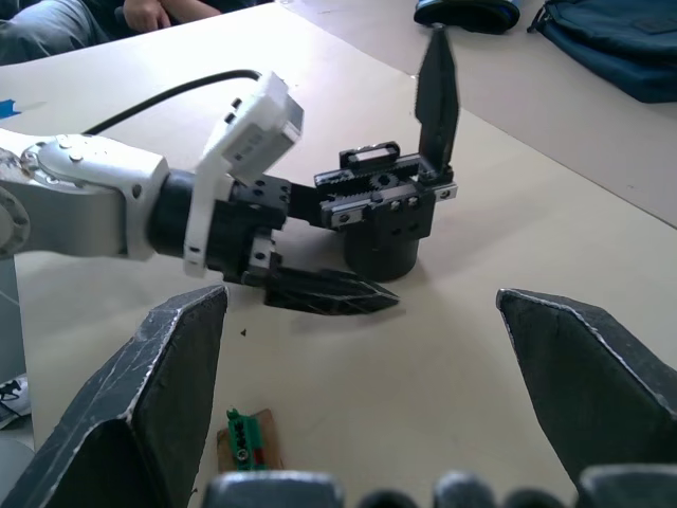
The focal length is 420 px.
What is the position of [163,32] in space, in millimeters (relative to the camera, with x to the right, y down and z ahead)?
(-247, -305, 572)

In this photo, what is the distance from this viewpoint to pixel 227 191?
0.674ft

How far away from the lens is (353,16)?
585 millimetres

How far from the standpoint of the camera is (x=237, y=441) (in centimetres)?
19.1

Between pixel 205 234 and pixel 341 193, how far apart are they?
0.251 ft

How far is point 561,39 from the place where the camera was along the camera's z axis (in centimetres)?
47.1

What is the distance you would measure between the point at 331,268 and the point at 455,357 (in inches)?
3.70

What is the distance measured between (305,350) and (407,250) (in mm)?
84

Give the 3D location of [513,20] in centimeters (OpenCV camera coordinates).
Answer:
(21.1, -28.5, 50.8)

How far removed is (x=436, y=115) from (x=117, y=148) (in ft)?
0.52

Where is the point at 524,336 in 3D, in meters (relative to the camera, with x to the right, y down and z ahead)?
(0.041, 0.019, 0.094)

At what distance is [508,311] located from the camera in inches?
3.99

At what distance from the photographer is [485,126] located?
0.38 meters

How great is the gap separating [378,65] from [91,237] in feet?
1.24

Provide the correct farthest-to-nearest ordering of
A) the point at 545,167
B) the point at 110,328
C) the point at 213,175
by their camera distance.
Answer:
the point at 545,167 → the point at 110,328 → the point at 213,175

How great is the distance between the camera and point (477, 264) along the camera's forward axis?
26.8cm

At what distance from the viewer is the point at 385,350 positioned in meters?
0.23

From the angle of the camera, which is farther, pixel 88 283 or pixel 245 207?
pixel 88 283

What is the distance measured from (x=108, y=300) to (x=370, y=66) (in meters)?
0.37

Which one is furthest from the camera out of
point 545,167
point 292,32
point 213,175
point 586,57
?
point 292,32

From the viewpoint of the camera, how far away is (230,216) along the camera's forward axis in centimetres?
21.0

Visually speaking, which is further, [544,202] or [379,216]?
[544,202]

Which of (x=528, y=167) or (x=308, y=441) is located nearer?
(x=308, y=441)
